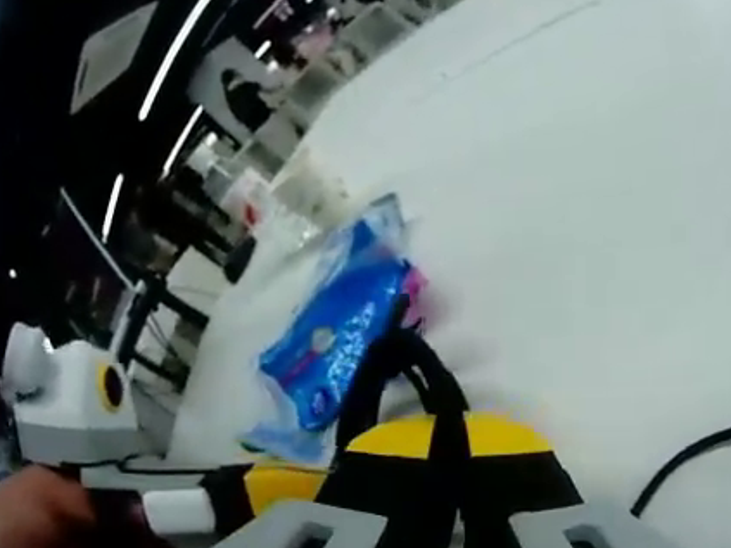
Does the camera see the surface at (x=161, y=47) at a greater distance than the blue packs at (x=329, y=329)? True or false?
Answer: true
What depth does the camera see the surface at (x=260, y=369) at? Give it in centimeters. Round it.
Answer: 25 centimeters
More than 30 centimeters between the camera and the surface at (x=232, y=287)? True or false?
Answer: true
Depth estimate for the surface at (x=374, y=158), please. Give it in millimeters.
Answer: 442 millimeters
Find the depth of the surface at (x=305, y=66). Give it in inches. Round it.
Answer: 97 inches
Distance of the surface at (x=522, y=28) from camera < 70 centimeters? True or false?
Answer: true
